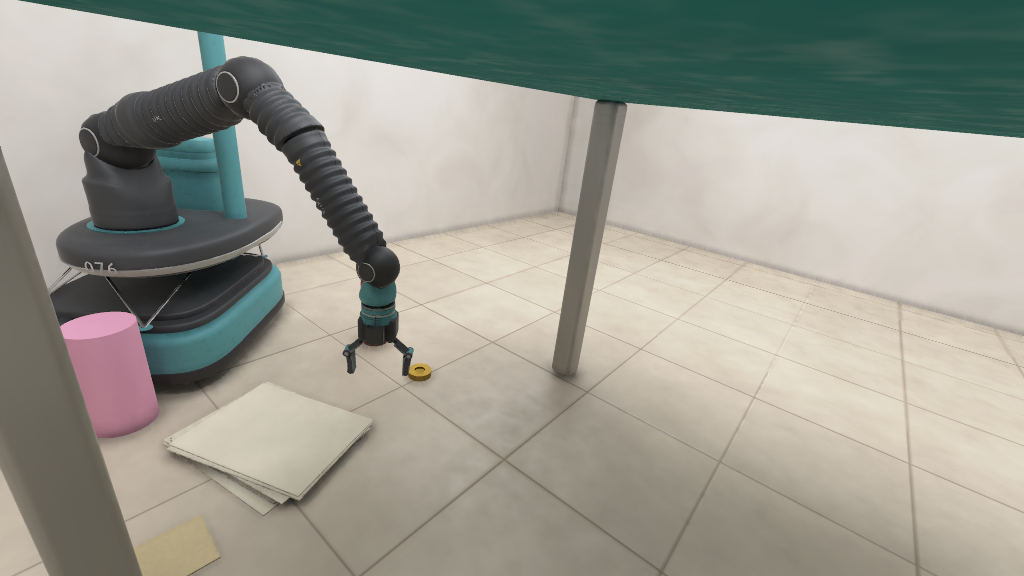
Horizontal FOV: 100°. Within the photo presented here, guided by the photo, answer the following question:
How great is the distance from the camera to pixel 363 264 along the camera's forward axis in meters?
0.78

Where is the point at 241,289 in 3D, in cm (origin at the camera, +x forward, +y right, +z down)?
(113.5, -70.7, 0.4)

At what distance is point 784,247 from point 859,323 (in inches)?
26.09

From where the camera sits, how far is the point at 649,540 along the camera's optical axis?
0.76 metres

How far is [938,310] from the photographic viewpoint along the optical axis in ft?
6.62

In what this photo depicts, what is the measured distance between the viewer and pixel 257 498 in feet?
2.48

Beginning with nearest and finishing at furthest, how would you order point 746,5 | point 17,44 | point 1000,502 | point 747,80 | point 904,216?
point 746,5
point 747,80
point 1000,502
point 17,44
point 904,216

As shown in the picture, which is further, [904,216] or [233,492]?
[904,216]

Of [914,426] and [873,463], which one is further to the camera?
[914,426]

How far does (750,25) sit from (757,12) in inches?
0.81

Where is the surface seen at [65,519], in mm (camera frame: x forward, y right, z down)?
(402, -413, 214)

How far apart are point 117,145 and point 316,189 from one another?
51.0cm

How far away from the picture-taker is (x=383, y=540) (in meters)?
0.71

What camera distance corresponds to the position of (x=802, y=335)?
5.352 feet

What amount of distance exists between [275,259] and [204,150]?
0.66m

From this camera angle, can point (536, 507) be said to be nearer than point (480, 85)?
Yes

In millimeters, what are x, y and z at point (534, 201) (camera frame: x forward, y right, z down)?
(2955, 153, -588)

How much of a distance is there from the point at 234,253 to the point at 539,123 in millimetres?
2107

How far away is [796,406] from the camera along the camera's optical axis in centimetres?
119.3

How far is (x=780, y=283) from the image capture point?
218.5 cm

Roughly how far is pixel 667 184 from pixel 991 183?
4.487 ft

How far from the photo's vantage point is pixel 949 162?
6.183 feet

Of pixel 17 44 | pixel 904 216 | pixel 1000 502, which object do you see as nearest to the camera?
pixel 1000 502
